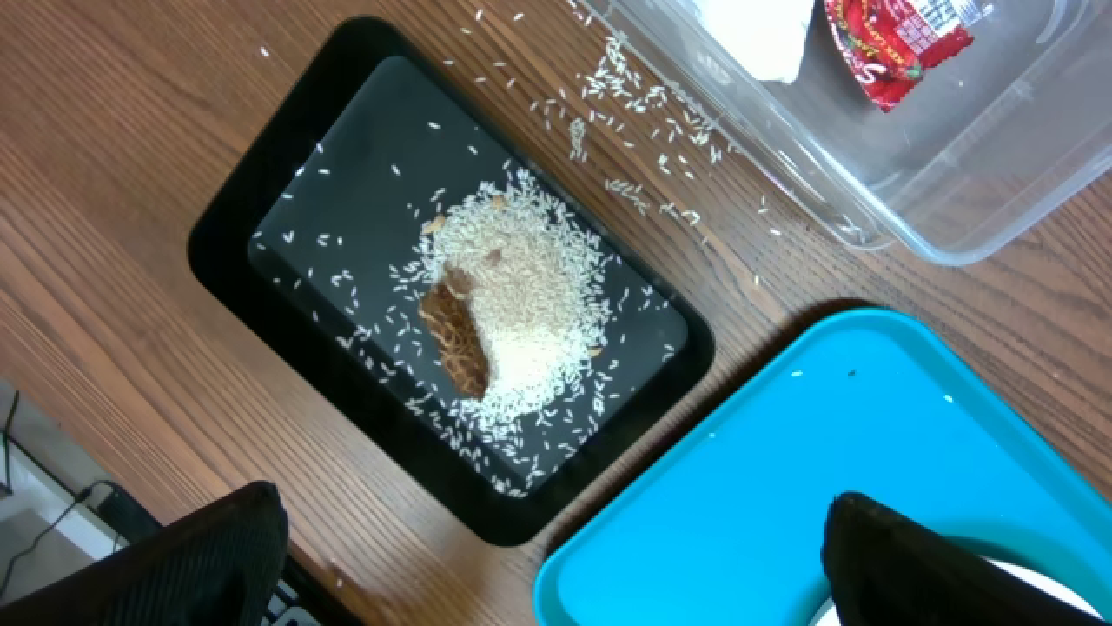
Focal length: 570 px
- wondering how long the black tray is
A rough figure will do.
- 28 cm
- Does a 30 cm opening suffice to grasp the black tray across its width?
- yes
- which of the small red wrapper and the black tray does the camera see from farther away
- the black tray
